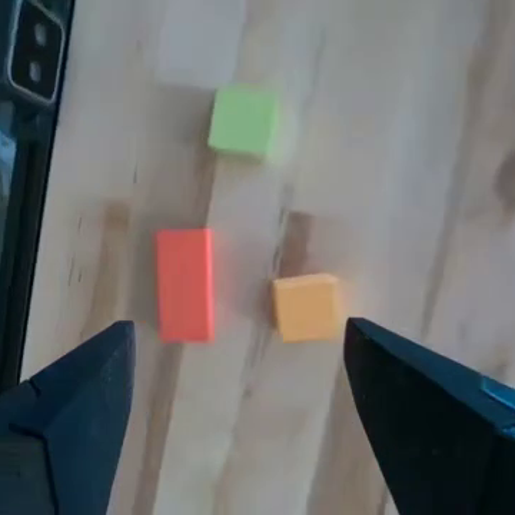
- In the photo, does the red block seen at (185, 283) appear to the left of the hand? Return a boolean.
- true
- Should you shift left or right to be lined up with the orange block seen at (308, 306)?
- I'm going with right.
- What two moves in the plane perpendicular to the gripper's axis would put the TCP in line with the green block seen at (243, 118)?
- It's 1.1 centimeters right and 4.0 centimeters up.
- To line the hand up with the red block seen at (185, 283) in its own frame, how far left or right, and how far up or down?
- It's 1.8 centimeters left and 4.5 centimeters down.
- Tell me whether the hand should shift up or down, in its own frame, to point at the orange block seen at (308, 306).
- The gripper should go down.
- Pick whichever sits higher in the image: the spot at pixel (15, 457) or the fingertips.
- The fingertips are higher in the image.
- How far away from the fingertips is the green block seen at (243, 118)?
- 14.4 centimeters.
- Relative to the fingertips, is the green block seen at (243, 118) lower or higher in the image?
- In the image, the green block seen at (243, 118) appears higher than the fingertips.
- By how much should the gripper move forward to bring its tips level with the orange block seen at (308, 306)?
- Roughly 11.2 centimeters ahead of the tips.
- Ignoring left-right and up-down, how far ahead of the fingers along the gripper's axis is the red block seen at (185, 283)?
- Approximately 13.2 centimeters.
